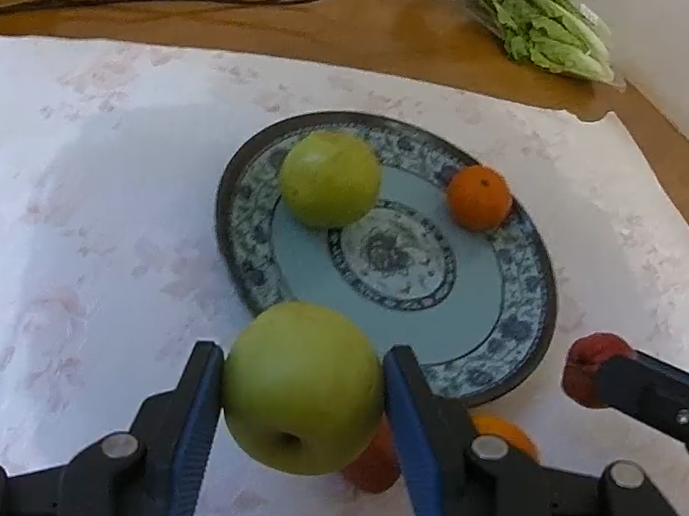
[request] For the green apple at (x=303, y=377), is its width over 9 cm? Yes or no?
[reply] no
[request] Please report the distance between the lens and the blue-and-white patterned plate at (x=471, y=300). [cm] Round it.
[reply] Around 22 cm.
